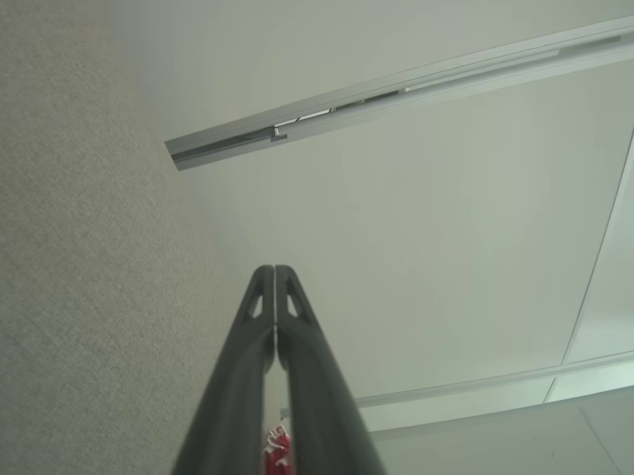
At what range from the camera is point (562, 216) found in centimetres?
83.1

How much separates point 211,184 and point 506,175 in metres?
0.656

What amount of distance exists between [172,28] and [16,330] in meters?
0.577

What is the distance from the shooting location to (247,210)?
76.2 centimetres

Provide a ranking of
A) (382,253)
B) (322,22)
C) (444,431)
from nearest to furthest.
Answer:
(322,22) < (382,253) < (444,431)

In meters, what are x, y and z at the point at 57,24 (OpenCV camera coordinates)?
(-0.178, -0.147, 0.196)

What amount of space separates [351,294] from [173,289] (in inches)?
27.38

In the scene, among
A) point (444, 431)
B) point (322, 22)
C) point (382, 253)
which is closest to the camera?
point (322, 22)

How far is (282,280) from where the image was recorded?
0.096m

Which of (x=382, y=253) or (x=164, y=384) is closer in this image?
(x=164, y=384)

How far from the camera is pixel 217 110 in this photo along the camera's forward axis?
61.7 centimetres

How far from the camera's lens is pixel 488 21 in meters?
0.577

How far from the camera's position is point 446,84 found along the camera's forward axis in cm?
63.8

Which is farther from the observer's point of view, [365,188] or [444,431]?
[444,431]

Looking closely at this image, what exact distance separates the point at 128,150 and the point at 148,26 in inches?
16.34

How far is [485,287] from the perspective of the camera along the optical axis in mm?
946

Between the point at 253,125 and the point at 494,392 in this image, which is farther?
the point at 494,392

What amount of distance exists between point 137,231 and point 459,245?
2.596 feet

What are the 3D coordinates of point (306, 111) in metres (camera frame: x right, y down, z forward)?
(-0.023, -0.251, 0.643)

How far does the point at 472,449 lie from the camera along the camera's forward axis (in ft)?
3.708

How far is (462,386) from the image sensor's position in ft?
3.916

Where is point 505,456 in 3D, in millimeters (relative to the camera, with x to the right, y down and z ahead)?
(594, 696, 1097)

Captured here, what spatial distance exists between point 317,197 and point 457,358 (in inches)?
29.37
